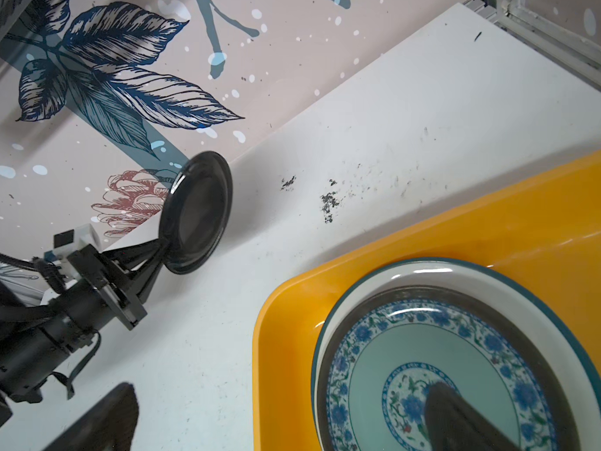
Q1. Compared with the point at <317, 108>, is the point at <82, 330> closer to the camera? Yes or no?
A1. yes

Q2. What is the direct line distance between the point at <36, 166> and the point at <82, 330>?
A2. 0.42m

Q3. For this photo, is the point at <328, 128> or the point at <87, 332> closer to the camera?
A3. the point at <87, 332>

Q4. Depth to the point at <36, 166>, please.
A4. 0.53m

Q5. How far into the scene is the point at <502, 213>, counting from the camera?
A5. 0.24m

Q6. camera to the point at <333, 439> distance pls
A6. 0.22m

